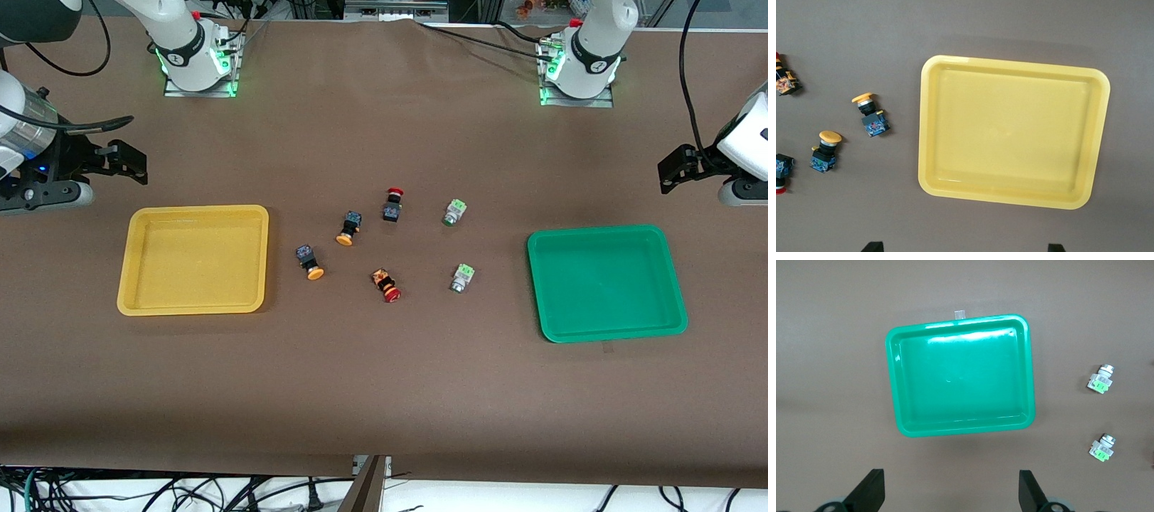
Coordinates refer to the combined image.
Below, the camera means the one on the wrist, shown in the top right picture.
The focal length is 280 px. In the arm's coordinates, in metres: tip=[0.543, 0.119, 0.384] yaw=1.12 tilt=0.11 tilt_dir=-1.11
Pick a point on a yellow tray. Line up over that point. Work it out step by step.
Yellow tray: pixel (1013, 130)
Where the gripper would land: (993, 139)
Error right in the image ≈ 0.039 m
Error up in the image ≈ 0.018 m
Image right, in the arm's axes = (cos(yaw), sin(yaw)) = (cos(1.12), sin(1.12)) = (0.436, 0.900)
Image up, in the arm's axes = (-sin(yaw), cos(yaw)) = (-0.900, 0.436)
Move = error right × image right + error up × image up = 0.039 × (0.436, 0.900) + 0.018 × (-0.900, 0.436) = (0.001, 0.043) m
New position = tip + move = (0.543, 0.119) + (0.001, 0.043) = (0.544, 0.162) m
Distance to move = √(0.001² + 0.043²) = 0.043 m
Lined up to begin with (within 0.02 m)? 0.043 ≥ 0.02, so no
